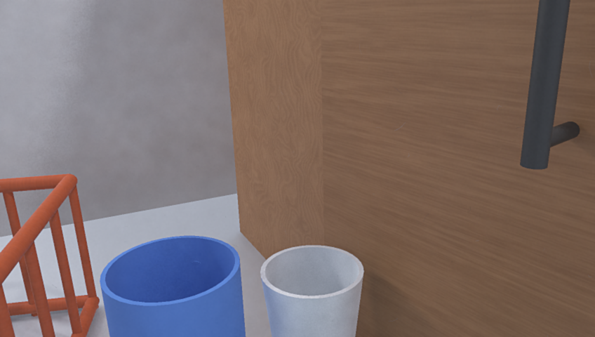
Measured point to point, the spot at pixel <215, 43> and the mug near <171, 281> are 50 centimeters apart.
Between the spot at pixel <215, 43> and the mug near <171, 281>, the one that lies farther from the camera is the spot at pixel <215, 43>.
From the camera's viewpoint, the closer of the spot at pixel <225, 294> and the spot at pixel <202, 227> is the spot at pixel <225, 294>.
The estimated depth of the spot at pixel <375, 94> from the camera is 32 centimeters.
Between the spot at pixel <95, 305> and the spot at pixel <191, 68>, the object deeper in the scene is the spot at pixel <191, 68>.
